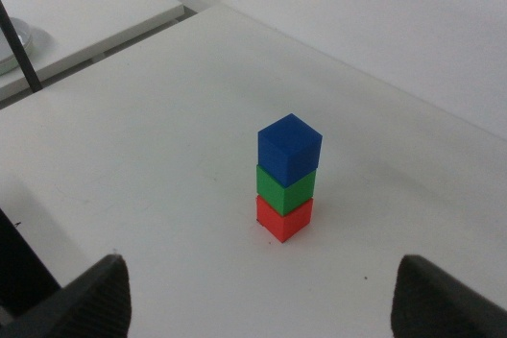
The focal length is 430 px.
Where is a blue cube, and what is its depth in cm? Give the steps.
Location: (288, 139)
Opposite edges: (266, 127), (313, 170)
Size in the image = √((313 − 266)² + (170 − 127)²) = 64 px
Real size ≈ 7.1 cm
Depth = focal length × real size ÷ size in the image = 430 × 7.1 ÷ 64 = 47.7 cm
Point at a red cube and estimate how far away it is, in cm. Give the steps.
Location: (281, 226)
Opposite edges: (258, 218), (309, 220)
Size in the image = √((309 − 258)² + (220 − 218)²) = 51 px
Real size ≈ 6.6 cm
Depth = focal length × real size ÷ size in the image = 430 × 6.6 ÷ 51 = 55.6 cm
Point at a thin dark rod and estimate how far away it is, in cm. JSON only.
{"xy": [11, 33], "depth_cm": 66.8}
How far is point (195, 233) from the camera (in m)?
0.56
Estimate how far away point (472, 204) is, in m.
0.58
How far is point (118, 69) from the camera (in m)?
0.81
